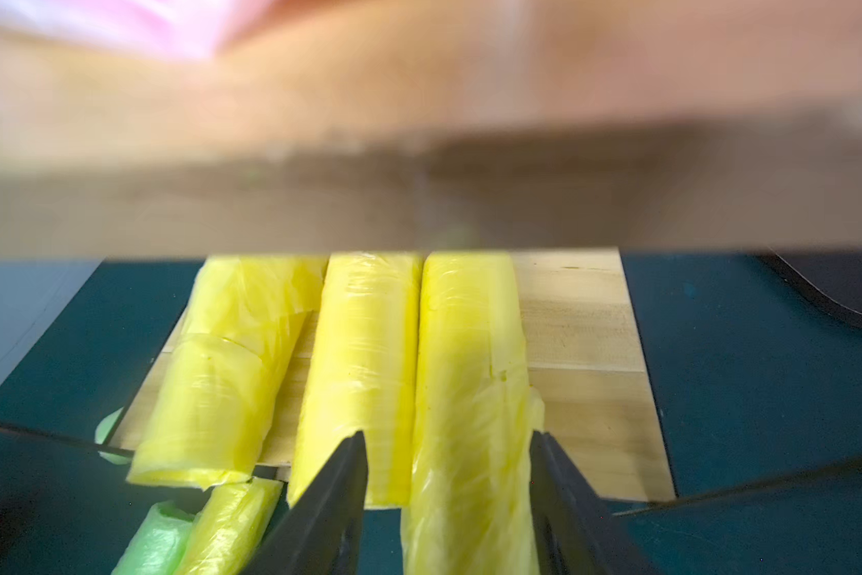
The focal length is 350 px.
To be horizontally centred in the photo, the green roll at (154,552) would need to move right.
Measured along the camera's axes, the move that sends the yellow roll at (363,359) to where the green roll at (154,552) is comes to 19.8 cm to the left, 18.1 cm down and 13.1 cm forward.
